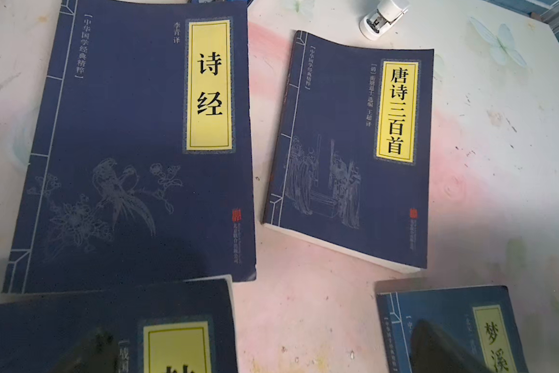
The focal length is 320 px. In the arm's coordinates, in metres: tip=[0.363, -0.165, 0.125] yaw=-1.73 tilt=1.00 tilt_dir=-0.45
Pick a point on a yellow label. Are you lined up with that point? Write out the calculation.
Yellow label: pixel (175, 353)
Spot straight below the gripper: (216, 327)
Offset right in the picture: about -0.014 m
Offset up in the picture: about -0.009 m
Picture right, in the arm's axes = (cos(yaw), sin(yaw)) = (cos(-1.73), sin(-1.73)) = (-0.159, -0.987)
Picture up, in the arm's axes = (-sin(yaw), cos(yaw)) = (0.987, -0.159)
Move = offset right * picture right + offset up * picture up = -0.014 * (-0.159, -0.987) + (-0.009) * (0.987, -0.159) = (-0.007, 0.015) m
New position = tip + move = (0.363, -0.165) + (-0.007, 0.015) = (0.356, -0.150) m
Length of the move = sqrt((-0.007)^2 + 0.015^2) = 0.017 m
Lined up (within 0.02 m)? 0.017 < 0.02, so yes
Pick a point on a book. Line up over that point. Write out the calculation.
Book: pixel (137, 209)
Spot straight below the gripper: (216, 327)
Offset right in the picture: about -0.035 m
Offset up in the picture: about 0.056 m
Picture right, in the arm's axes = (cos(yaw), sin(yaw)) = (cos(-1.73), sin(-1.73)) = (-0.159, -0.987)
Picture up, in the arm's axes = (-sin(yaw), cos(yaw)) = (0.987, -0.159)
Move = offset right * picture right + offset up * picture up = -0.035 * (-0.159, -0.987) + 0.056 * (0.987, -0.159) = (0.061, 0.026) m
New position = tip + move = (0.363, -0.165) + (0.061, 0.026) = (0.424, -0.139) m
Length of the move = sqrt(0.061^2 + 0.026^2) = 0.066 m
Lined up already (within 0.02 m)? 0.066 >= 0.02, so no
